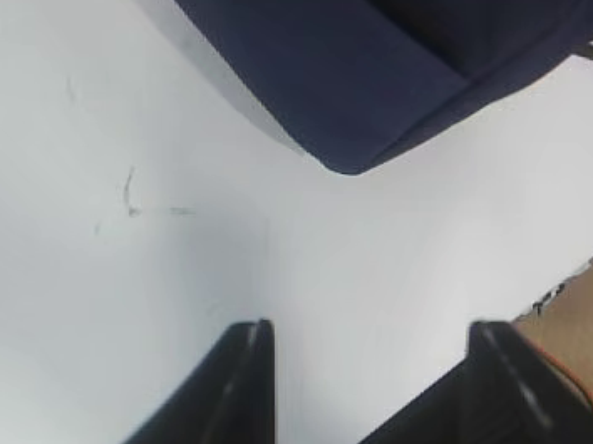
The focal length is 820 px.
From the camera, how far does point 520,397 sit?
0.307 ft

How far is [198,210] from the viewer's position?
37.1 centimetres

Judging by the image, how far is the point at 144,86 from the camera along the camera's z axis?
363 millimetres

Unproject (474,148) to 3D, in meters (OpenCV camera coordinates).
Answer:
(0.090, -0.037, 0.410)

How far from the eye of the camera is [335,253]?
1.278ft

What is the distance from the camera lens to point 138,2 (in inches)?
14.24

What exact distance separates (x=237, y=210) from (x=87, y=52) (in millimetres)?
93

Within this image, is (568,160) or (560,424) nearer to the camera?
(560,424)

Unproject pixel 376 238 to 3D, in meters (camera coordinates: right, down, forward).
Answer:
(0.038, 0.008, 0.395)

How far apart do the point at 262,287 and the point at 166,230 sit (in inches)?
1.98

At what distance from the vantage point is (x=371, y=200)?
39.4 cm

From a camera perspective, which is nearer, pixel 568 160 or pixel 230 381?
pixel 230 381

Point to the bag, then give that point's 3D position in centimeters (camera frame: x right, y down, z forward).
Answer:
(374, 7), at (2.3, -6.4, 24.1)

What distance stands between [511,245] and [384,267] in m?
0.071

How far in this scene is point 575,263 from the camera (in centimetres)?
42.6

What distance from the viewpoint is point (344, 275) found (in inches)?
15.39

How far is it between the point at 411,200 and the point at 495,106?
0.221 feet
